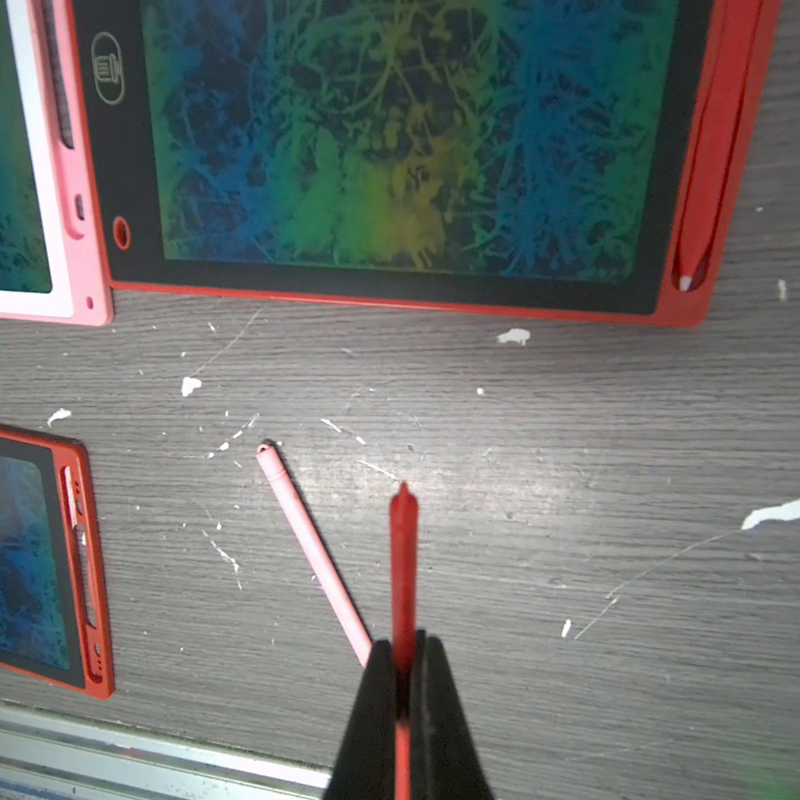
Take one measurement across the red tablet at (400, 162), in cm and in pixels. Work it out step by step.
Real size ≈ 22.3 cm
Edges: (94, 162), (741, 162)
Apparent size = 741 − 94 = 647 px
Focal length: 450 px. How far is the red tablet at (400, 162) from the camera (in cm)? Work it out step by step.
Distance = focal length × real size / apparent size = 450 × 22.3 / 647 = 15.5 cm
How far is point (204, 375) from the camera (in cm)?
19.0
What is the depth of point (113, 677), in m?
0.253
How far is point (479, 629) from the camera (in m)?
0.193
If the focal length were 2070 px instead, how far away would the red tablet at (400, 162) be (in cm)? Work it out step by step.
Distance = focal length × real size / apparent size = 2070 × 22.3 / 647 = 71.3 cm
